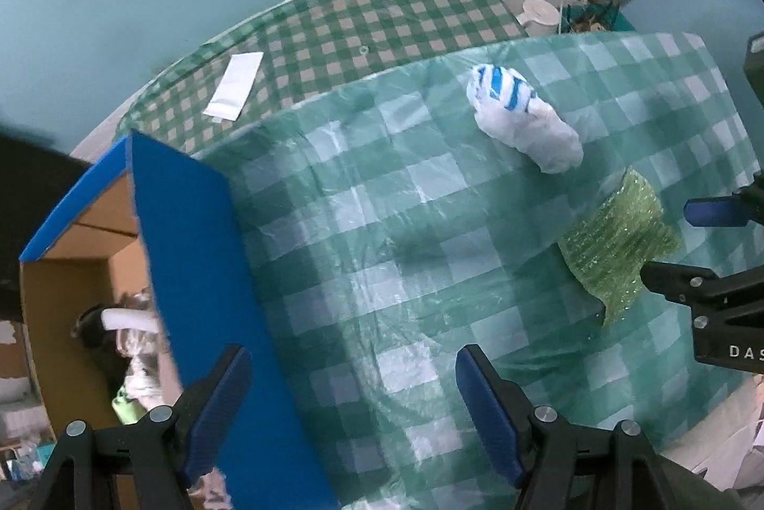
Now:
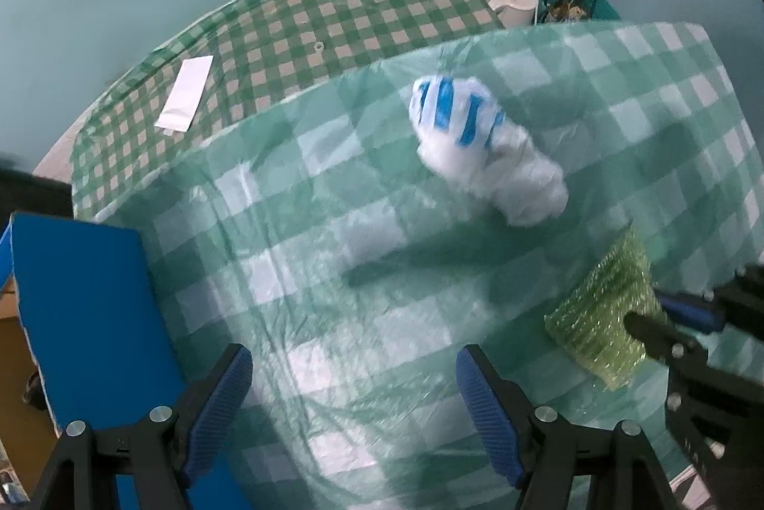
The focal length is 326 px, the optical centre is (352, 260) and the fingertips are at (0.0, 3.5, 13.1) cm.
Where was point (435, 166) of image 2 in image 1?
[489, 127]
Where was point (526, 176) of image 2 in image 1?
[553, 133]
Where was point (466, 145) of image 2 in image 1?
[511, 110]
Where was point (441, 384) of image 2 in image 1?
[495, 299]
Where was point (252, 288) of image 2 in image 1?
[338, 218]
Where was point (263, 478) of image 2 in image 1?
[326, 402]
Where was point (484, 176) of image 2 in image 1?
[524, 133]
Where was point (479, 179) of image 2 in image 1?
[520, 135]
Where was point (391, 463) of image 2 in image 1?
[450, 377]
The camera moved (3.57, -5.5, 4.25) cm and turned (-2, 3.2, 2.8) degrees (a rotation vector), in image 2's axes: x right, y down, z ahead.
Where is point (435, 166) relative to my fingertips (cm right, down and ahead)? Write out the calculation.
In image 1: (489, 127)
Lens distortion: too large to triangulate
Estimated depth ≈ 15.3 cm
Right of the camera ≈ 4.1 cm
Down from the camera ≈ -4.7 cm
From the fingertips = (right, down, depth) − fingertips = (4.1, -4.7, 15.3) − (0.0, 3.5, 13.1) = (4.1, -8.2, 2.2) cm
Between the fingers? no
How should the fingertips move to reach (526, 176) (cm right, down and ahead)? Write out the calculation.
In image 1: (553, 133)
Lens distortion: too large to triangulate
Estimated depth ≈ 13.0 cm
Right of the camera ≈ 8.0 cm
Down from the camera ≈ -3.9 cm
From the fingertips = (right, down, depth) − fingertips = (8.0, -3.9, 13.0) − (0.0, 3.5, 13.1) = (8.0, -7.4, -0.1) cm
Between the fingers? no
